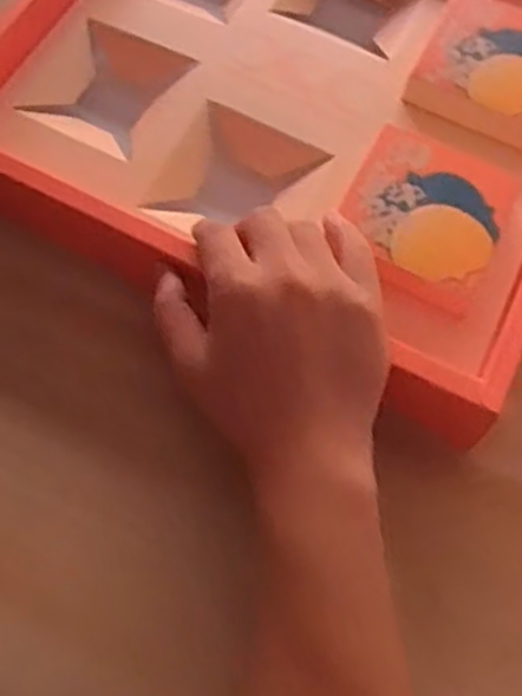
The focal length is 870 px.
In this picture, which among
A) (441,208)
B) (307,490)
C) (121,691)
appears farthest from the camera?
(441,208)

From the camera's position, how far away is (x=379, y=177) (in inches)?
19.38

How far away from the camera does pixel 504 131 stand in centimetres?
52.5

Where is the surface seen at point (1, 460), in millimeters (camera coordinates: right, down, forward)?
(-138, 57, 473)

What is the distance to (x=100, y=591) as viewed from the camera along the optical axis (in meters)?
0.453

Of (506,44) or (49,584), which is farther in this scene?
(506,44)

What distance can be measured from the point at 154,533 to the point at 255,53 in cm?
30.4

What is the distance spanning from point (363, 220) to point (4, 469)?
0.234 metres

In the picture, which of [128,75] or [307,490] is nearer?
[307,490]

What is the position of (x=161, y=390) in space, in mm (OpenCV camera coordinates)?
(-54, 21, 478)

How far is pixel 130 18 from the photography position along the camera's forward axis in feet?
1.874

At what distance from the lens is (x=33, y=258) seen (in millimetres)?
510

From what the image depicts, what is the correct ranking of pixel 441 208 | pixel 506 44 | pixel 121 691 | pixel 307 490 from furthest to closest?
pixel 506 44
pixel 441 208
pixel 121 691
pixel 307 490

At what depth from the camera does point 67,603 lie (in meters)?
0.452

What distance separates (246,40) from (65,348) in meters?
0.236

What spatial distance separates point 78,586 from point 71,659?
0.105ft

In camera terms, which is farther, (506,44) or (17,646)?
(506,44)

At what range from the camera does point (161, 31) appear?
56.6 cm

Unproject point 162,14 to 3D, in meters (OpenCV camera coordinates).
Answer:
(-0.068, -0.231, 0.573)

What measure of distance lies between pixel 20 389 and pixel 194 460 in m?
0.106

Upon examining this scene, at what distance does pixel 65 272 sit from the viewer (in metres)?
0.505

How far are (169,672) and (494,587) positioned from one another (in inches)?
6.39

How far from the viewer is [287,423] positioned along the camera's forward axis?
16.09 inches
